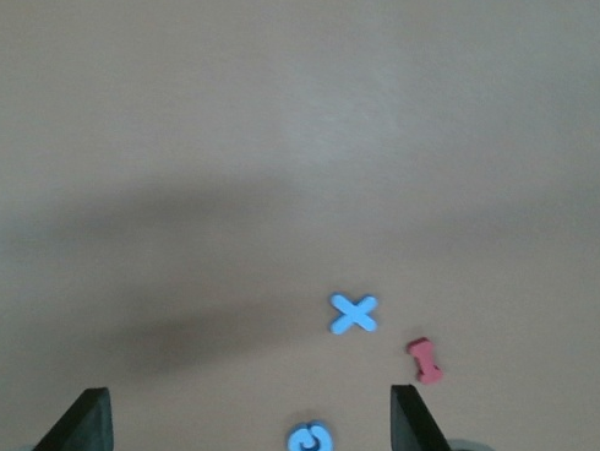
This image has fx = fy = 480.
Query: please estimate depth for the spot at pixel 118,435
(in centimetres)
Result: 34.0 cm
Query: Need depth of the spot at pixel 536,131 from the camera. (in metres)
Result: 0.347 m
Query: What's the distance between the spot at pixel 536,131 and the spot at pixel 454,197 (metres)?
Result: 0.077 m
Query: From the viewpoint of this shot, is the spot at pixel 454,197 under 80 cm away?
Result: yes
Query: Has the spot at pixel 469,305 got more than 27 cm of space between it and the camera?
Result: yes
